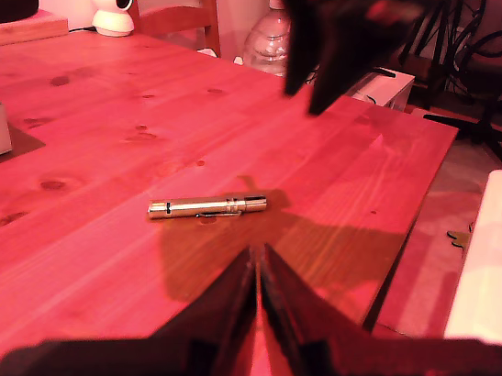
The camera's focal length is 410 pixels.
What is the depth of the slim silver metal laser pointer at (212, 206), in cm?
38.3
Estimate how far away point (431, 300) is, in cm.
123.7
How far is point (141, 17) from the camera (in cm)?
100.7
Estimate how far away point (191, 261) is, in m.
0.340
